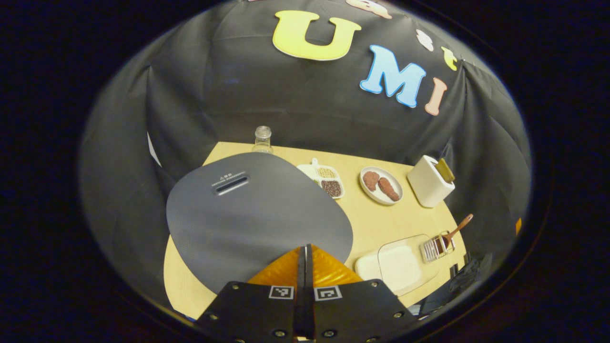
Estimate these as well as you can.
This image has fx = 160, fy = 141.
the depth at the spot at pixel 259,87? -> ~465 millimeters
Determine whether the spot at pixel 396,238 is positioned at a distance of less than 300 millimeters from the camera. Answer yes or no. -> no
What's farther from the viewpoint: the spot at pixel 262,139 or the spot at pixel 336,152? -> the spot at pixel 336,152
